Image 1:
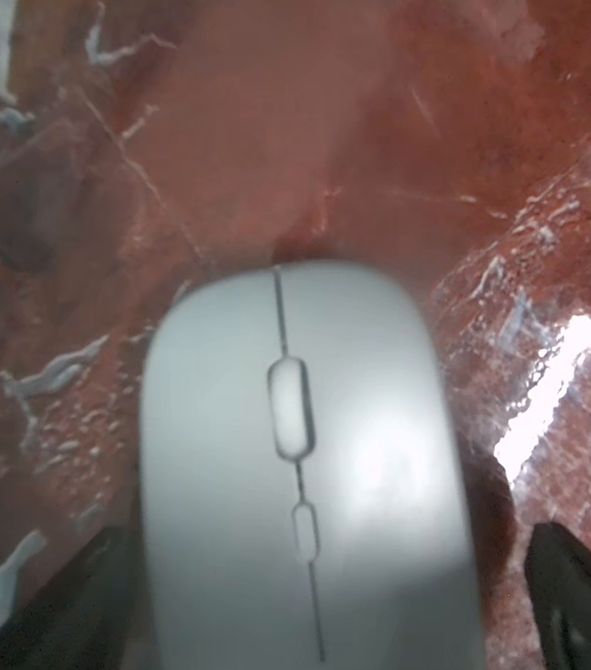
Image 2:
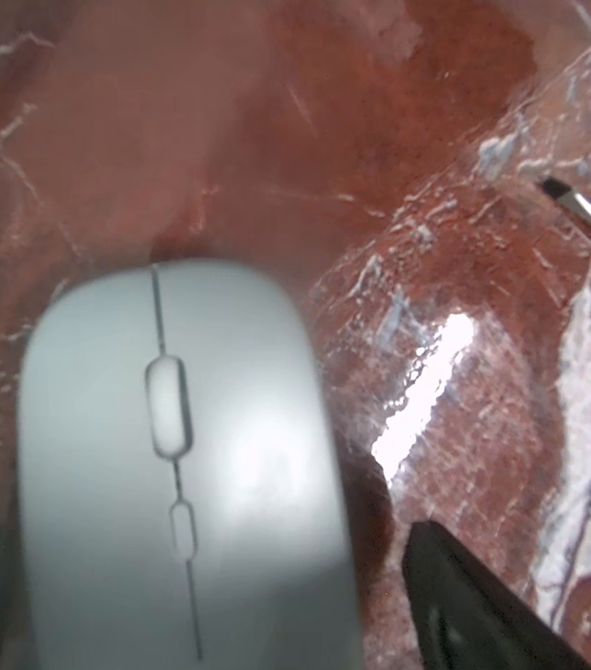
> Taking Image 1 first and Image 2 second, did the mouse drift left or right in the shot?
Left.
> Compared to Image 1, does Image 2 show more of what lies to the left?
No.
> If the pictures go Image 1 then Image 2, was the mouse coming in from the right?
Yes.
